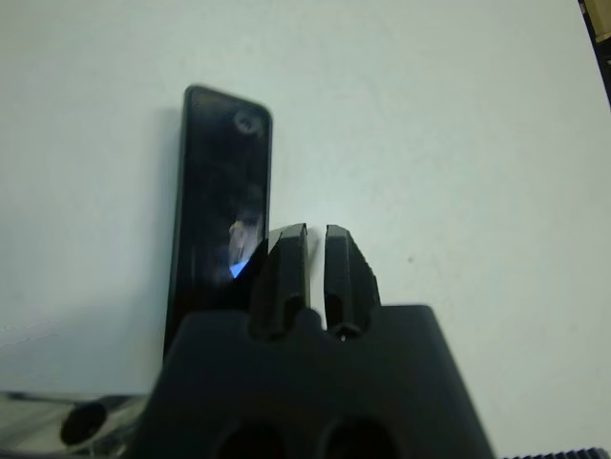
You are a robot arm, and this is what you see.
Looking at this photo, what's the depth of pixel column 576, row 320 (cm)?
22.9 cm
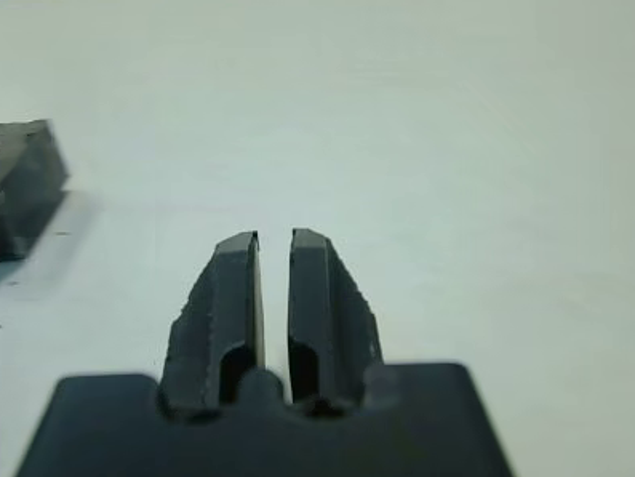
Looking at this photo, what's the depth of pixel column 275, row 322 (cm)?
13.6 cm
